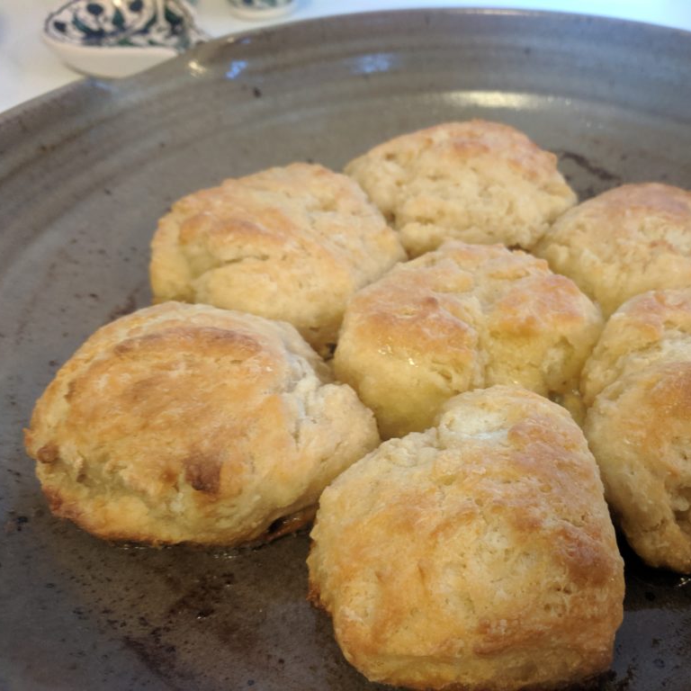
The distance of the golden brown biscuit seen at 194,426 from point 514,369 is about 7.3 centimetres.
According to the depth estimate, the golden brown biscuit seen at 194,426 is 19.6 centimetres from the camera.
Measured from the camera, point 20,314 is 24.3 centimetres away.
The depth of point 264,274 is 23.1 centimetres.
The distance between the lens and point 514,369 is 22.2 centimetres.
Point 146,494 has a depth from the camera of 19.3 centimetres.
